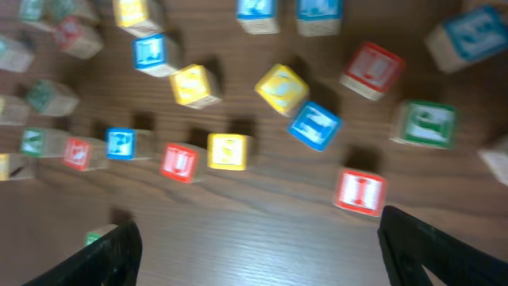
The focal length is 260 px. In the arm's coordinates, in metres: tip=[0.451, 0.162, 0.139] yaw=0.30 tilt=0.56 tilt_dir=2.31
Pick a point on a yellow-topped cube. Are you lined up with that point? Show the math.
Yellow-topped cube: pixel (281, 87)
Going straight down, the gripper lands at: (293, 192)
Offset right in the image: about -0.006 m
Offset up in the image: about 0.088 m
Image right, in the arm's axes = (cos(yaw), sin(yaw)) = (cos(0.30), sin(0.30)) = (0.955, 0.296)
Image up, in the arm's axes = (-sin(yaw), cos(yaw)) = (-0.296, 0.955)
Move = offset right * image right + offset up * image up = -0.006 * (0.955, 0.296) + 0.088 * (-0.296, 0.955) = (-0.032, 0.082) m
Target = tip + move = (0.451, 0.162) + (-0.032, 0.082) = (0.419, 0.244) m
Length of the move = sqrt((-0.032)^2 + 0.082^2) = 0.088 m
Lined up (within 0.02 m)? 0.088 >= 0.02, so no
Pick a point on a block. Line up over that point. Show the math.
Block: pixel (369, 76)
Going straight down, the gripper lands at: (293, 192)
Offset right in the image: about 0.061 m
Offset up in the image: about 0.092 m
Image right, in the arm's axes = (cos(yaw), sin(yaw)) = (cos(0.30), sin(0.30)) = (0.955, 0.296)
Image up, in the arm's axes = (-sin(yaw), cos(yaw)) = (-0.296, 0.955)
Move = offset right * image right + offset up * image up = 0.061 * (0.955, 0.296) + 0.092 * (-0.296, 0.955) = (0.031, 0.106) m
Target = tip + move = (0.451, 0.162) + (0.031, 0.106) = (0.482, 0.268) m
Length of the move = sqrt(0.031^2 + 0.106^2) = 0.110 m
Lined up before the move (within 0.02 m)? 0.110 >= 0.02, so no
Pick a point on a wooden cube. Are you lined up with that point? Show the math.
Wooden cube: pixel (85, 148)
Going straight down, the gripper lands at: (293, 192)
Offset right in the image: about -0.209 m
Offset up in the image: about 0.041 m
Image right, in the arm's axes = (cos(yaw), sin(yaw)) = (cos(0.30), sin(0.30)) = (0.955, 0.296)
Image up, in the arm's axes = (-sin(yaw), cos(yaw)) = (-0.296, 0.955)
Move = offset right * image right + offset up * image up = -0.209 * (0.955, 0.296) + 0.041 * (-0.296, 0.955) = (-0.212, -0.023) m
Target = tip + move = (0.451, 0.162) + (-0.212, -0.023) = (0.239, 0.139) m
Length of the move = sqrt((-0.212)^2 + (-0.023)^2) = 0.213 m
Lined up (within 0.02 m)? 0.213 >= 0.02, so no
